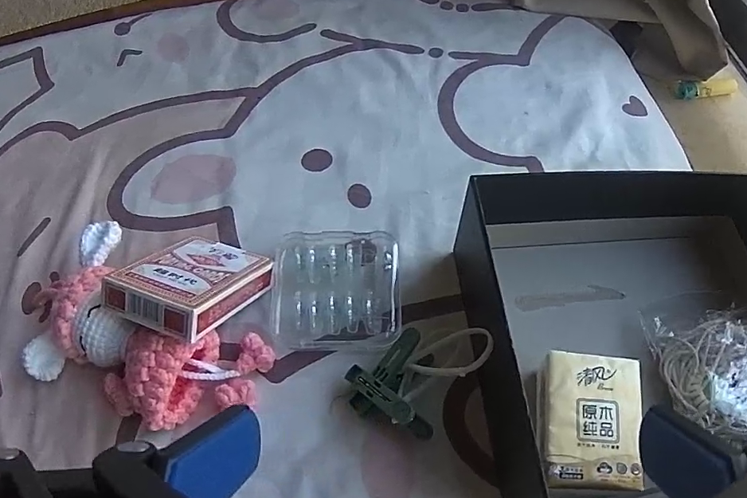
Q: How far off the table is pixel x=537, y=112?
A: 0.000 meters
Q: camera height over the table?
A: 0.300 meters
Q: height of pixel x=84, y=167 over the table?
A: 0.000 meters
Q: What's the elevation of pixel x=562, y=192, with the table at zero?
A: 0.050 meters
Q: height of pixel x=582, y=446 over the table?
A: 0.027 meters
